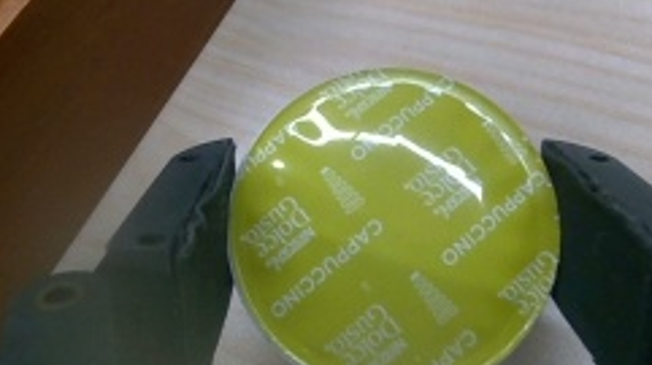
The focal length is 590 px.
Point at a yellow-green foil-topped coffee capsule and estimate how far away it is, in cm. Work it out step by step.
Location: (393, 233)
Edge pixels: (231, 233), (558, 233)
Apparent size = 558 − 231 = 327 px
True size ≈ 4.7 cm
Depth = focal length × true size ÷ apparent size = 590 × 4.7 ÷ 327 = 8.5 cm
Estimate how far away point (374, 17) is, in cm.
15.8
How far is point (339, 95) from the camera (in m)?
0.09
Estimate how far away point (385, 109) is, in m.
0.09
